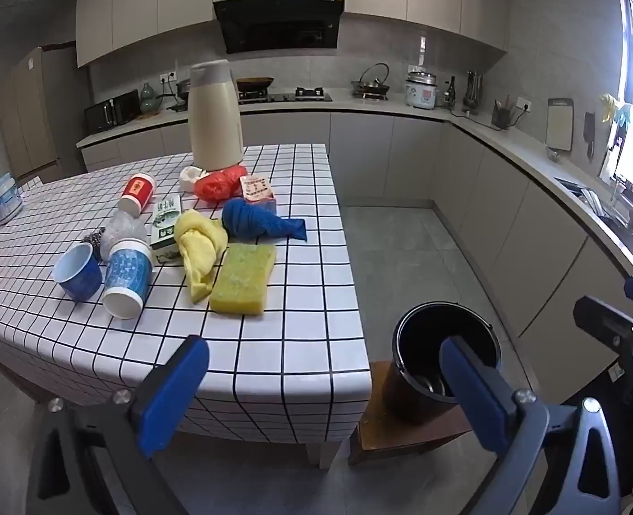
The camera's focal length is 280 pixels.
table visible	Y
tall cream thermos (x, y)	(215, 117)
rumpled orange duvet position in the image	not in the image
